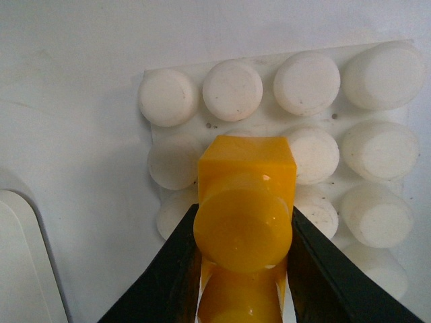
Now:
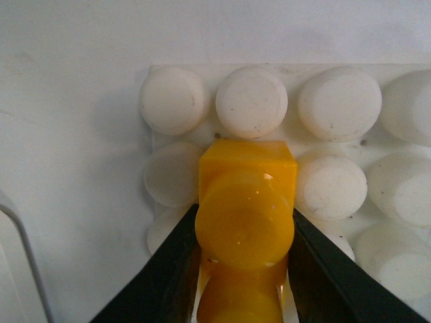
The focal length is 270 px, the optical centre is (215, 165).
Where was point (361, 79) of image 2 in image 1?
[322, 59]
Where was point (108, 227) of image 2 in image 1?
[118, 215]
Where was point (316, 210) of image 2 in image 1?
[298, 176]
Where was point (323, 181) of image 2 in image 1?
[300, 148]
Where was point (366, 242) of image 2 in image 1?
[345, 202]
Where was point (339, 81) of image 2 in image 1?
[305, 62]
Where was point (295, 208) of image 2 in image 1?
on the gripper
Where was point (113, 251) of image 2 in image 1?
[125, 236]
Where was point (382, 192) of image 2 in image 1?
[352, 155]
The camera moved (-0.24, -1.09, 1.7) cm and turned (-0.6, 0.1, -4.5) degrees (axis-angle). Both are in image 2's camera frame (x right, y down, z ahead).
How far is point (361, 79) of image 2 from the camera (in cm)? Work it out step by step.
Match in image 1: (322, 59)
Lens distortion: small
Corrected for the turn = (322, 59) rotated by (0.6, -0.1, 4.5) degrees = (330, 65)
Disparity in x = 330 - 361 = -31 px
Pixels from centre = 330 - 215 = 115 px
Depth = (focal length * move right - pixels from centre * move ahead) / disparity = (270 * (-0.24) - 115 * 1.7) / (-31) = (-64.8 - 195.5) / (-31) = -260.3 / (-31) = 8.4 cm
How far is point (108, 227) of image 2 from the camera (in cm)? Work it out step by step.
Match in image 1: (118, 215)
Lens distortion: small
Corrected for the turn = (118, 215) rotated by (0.6, -0.1, 4.5) degrees = (114, 204)
Disparity in y = 204 - 227 = -23 px
Pixels from centre = 204 - 165 = 39 px
Depth = (focal length * move down - pixels from centre * move ahead) / disparity = (270 * (-1.09) - 39 * 1.7) / (-23) = (-294.3 - 66.3) / (-23) = -360.6 / (-23) = 15.7 cm
